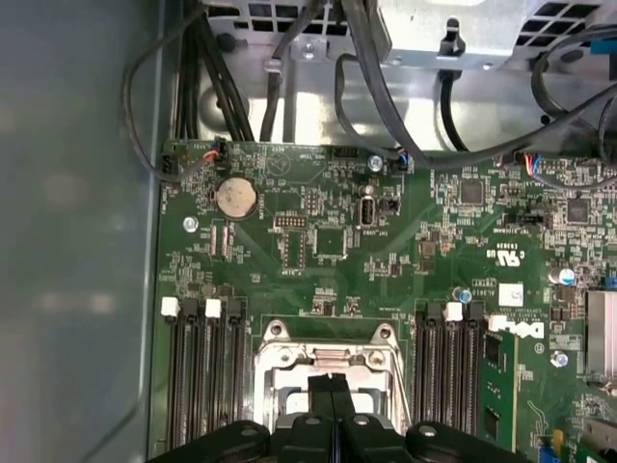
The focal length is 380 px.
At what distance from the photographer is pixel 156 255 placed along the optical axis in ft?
0.645

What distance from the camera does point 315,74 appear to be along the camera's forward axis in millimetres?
215

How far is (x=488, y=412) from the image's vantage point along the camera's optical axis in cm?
18.3

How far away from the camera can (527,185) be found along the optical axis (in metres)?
0.202

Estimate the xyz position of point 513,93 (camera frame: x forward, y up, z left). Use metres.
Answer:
(0.218, 0.082, -0.119)

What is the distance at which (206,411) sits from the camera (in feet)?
0.627

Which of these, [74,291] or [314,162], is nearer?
[74,291]

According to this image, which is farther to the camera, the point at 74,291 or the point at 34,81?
the point at 74,291

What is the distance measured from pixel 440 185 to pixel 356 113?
0.062m

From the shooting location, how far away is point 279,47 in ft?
0.684

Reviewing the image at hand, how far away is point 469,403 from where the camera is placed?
0.193m

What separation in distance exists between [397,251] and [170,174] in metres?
0.121

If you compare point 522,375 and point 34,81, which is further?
point 522,375

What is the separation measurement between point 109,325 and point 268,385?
8.2cm

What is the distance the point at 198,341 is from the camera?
19.0cm

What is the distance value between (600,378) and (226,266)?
20.4 centimetres

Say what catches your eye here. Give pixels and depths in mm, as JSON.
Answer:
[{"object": "green motherboard", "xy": [328, 241], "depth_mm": 198}]

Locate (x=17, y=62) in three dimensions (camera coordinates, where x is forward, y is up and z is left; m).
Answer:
(0.099, 0.045, 0.076)
